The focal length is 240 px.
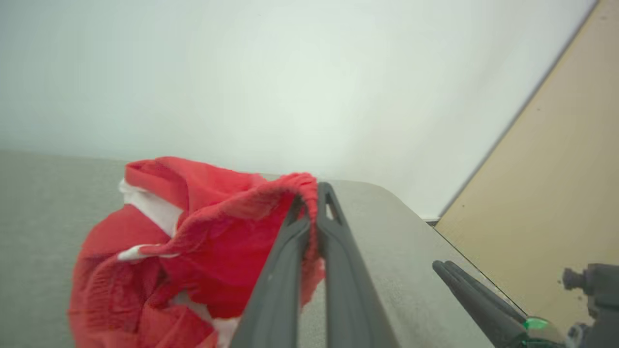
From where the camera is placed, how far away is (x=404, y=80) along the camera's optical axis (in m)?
0.703

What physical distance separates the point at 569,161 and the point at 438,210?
21.67 inches

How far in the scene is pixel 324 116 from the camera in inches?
25.68

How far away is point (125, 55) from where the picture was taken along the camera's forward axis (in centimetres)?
40.2

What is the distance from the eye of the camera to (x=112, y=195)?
11.57 inches

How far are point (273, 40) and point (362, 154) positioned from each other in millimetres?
445

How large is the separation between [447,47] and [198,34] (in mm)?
689

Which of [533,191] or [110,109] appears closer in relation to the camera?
[110,109]

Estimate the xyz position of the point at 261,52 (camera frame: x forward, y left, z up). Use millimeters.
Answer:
(500, 105, 284)

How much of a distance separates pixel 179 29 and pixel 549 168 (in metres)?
1.263

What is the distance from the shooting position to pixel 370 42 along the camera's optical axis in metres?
0.594

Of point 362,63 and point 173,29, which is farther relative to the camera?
point 362,63

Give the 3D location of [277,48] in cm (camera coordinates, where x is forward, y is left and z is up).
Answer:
(51.0, 7.2, 29.8)

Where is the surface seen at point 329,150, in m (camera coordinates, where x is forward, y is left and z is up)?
(0.721, -0.057, 0.105)

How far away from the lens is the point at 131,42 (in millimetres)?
397

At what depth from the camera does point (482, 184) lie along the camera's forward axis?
42.16 inches

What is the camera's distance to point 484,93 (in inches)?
35.08

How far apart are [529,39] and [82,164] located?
1.323m

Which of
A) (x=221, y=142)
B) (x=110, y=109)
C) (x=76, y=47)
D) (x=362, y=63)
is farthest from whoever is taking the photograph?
(x=362, y=63)

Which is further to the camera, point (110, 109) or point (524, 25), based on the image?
point (524, 25)

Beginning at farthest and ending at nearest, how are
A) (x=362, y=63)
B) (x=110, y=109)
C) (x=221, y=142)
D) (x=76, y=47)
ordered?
(x=362, y=63) → (x=221, y=142) → (x=110, y=109) → (x=76, y=47)

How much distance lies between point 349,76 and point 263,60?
236mm

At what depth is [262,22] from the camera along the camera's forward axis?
0.472 meters
